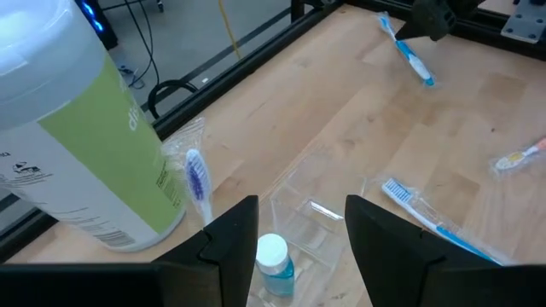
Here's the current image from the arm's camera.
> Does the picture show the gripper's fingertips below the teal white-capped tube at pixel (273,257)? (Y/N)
N
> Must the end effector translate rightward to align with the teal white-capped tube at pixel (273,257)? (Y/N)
N
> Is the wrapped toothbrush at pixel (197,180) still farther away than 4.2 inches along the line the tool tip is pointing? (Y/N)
N
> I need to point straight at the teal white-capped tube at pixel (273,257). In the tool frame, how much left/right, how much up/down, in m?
0.011 metres to the left, 0.071 metres down
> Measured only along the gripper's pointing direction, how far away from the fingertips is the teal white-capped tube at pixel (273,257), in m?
0.054 metres
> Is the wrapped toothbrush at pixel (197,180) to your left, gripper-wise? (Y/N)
Y
